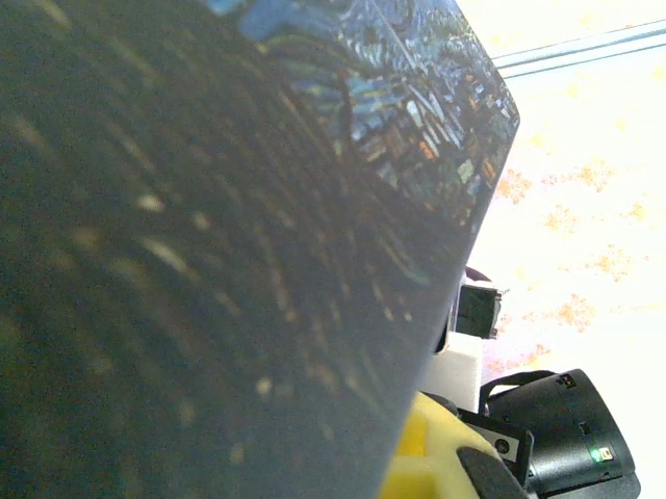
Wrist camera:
Is the distance from the camera to pixel 560,167 greater than the distance to pixel 476,484? True or false?
True
Give the depth of pixel 492,268 relative to the camera. I need it in millimetres.
Approximately 660 millimetres
Camera-to-pixel 562,289 range? I need it in millimetres.
Approximately 630 millimetres
does the camera sit more than 900 millimetres from pixel 484,38
True or false?
False
What's the distance from my viewpoint to pixel 566,318? I need it in millimetres.
Approximately 623 millimetres
What's the depth to pixel 618,318? I need it in millimetres.
Approximately 606 millimetres
